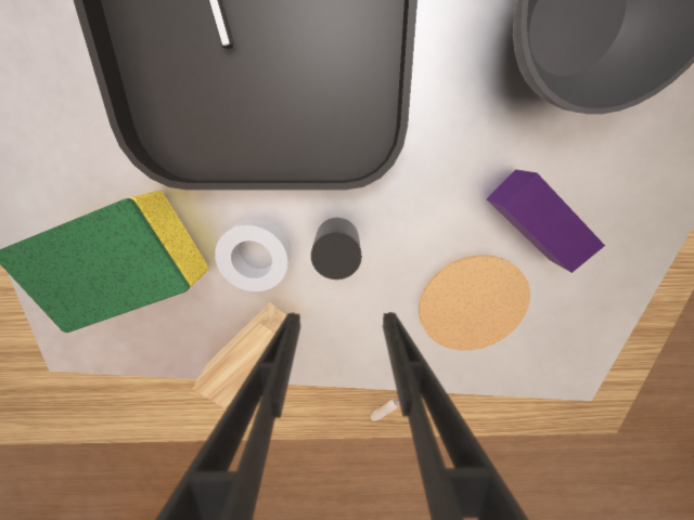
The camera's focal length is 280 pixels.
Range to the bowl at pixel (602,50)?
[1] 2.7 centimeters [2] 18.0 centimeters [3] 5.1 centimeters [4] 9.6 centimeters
[2]
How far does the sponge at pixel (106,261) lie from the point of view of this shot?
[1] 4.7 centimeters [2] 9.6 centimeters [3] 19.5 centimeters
[3]
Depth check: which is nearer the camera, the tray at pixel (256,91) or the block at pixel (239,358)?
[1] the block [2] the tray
[2]
